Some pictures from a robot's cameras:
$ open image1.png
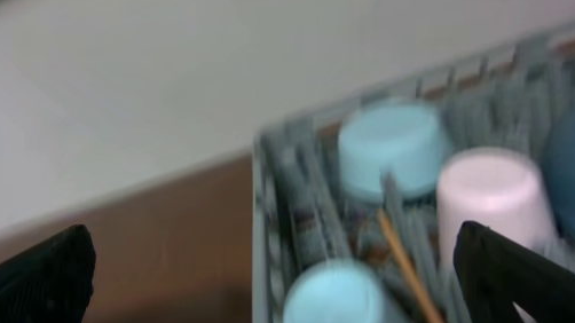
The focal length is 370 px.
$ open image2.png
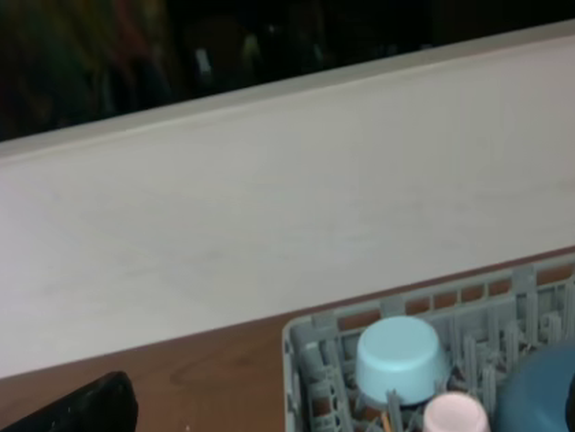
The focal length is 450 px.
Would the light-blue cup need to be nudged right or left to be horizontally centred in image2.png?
left

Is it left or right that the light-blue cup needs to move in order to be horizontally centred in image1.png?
left

